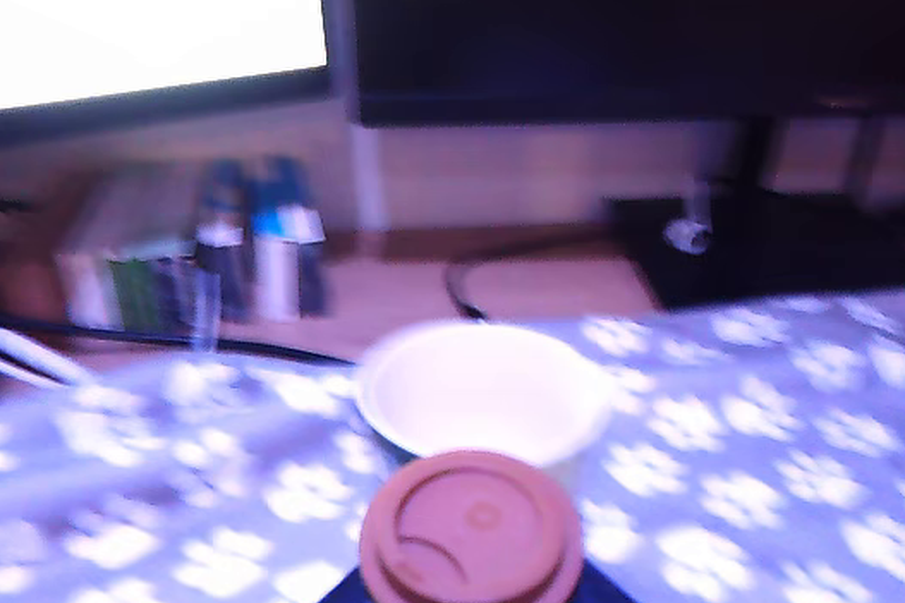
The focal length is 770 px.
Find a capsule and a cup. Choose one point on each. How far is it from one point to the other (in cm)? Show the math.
Capsule: at (469, 557), depth ≈ 10.0 cm
Cup: at (479, 389), depth ≈ 30.4 cm
Difference across the image ≈ 2.4 cm
Depth difference = 30.4 − 10.0 = 20.4 cm
Distance = √(difference across the image² + depth difference²) = √(2.4² + 20.4²) = 20.5 cm
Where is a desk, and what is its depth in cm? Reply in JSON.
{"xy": [775, 535], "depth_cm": 31.1}
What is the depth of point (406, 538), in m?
0.104
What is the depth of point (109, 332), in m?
0.422
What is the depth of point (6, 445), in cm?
31.6
